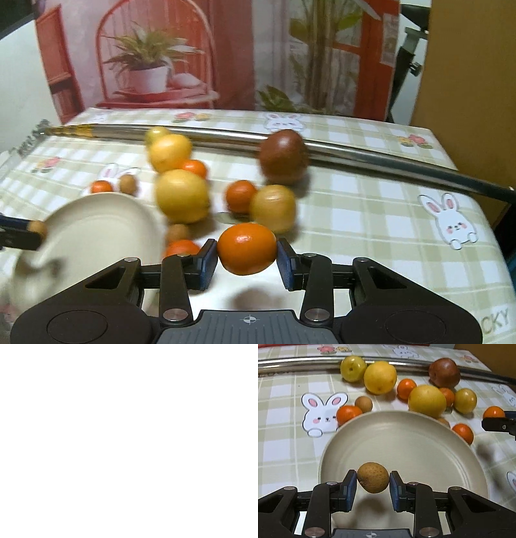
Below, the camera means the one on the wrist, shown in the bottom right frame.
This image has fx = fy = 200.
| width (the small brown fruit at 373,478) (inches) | 1.1 |
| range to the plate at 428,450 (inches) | 9.9 |
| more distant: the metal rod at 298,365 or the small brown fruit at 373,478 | metal rod |
